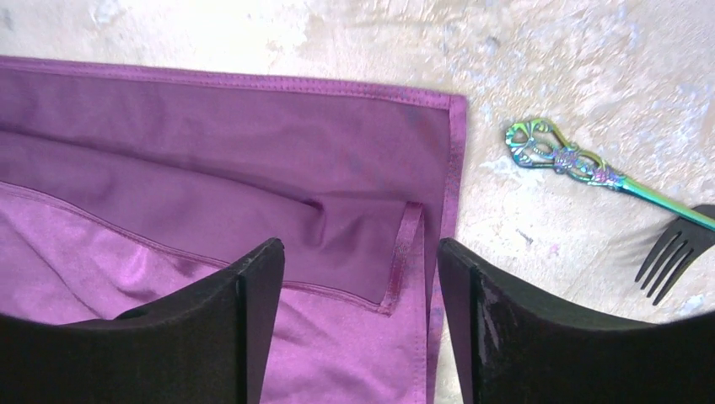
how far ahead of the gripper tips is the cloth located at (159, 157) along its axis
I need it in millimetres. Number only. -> 77
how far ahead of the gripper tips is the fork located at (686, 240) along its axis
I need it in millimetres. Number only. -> 24
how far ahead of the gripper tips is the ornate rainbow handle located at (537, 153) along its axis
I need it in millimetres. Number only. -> 58
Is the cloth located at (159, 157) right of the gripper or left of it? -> left
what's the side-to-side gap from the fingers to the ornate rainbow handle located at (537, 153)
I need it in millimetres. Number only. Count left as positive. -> -91
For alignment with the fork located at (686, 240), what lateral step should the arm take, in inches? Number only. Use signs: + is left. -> -6.7
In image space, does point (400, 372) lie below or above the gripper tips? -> below
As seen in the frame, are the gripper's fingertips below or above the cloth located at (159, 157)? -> below
